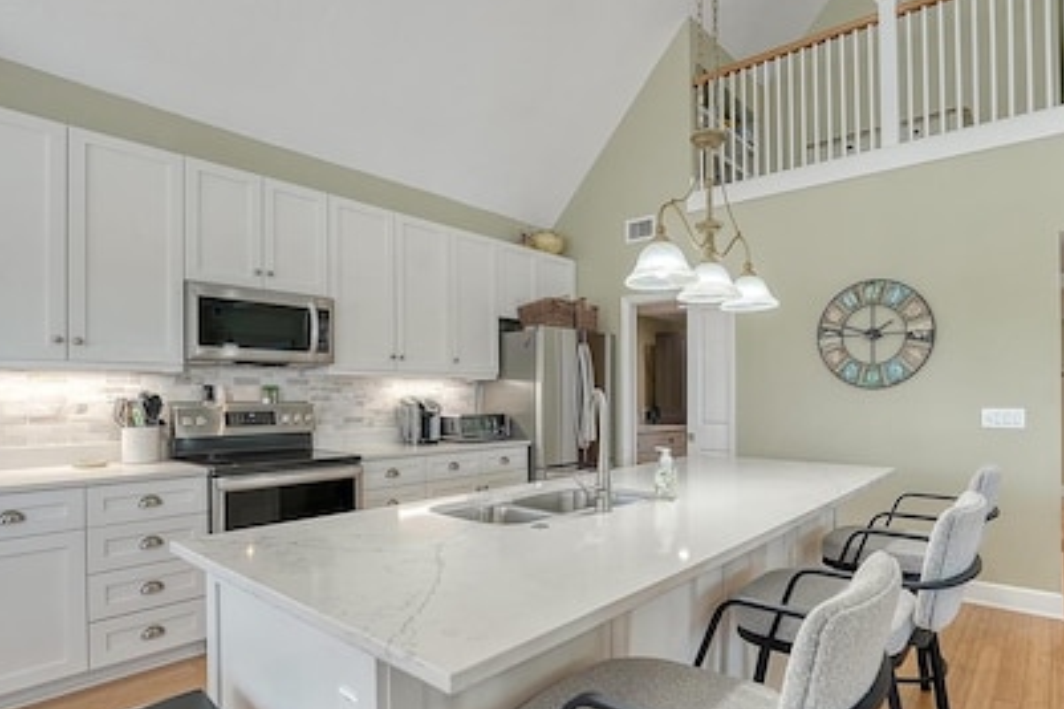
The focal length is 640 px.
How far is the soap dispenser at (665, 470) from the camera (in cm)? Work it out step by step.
Edge pixels: (665, 446), (665, 499)
Physical size ≈ 19.4 cm
Size in pixels = 499 − 446 = 53 px
Distance = focal length × physical size / size in pixels = 640 × 19.4 / 53 = 234.3 cm
